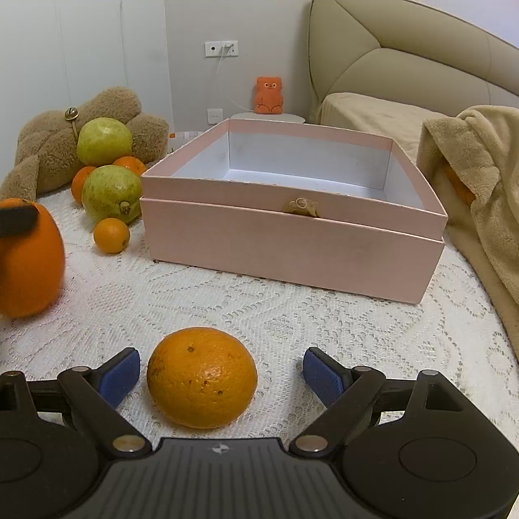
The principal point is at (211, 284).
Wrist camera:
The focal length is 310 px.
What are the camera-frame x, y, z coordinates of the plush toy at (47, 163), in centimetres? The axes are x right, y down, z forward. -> [-20.9, -14.0, 31.2]
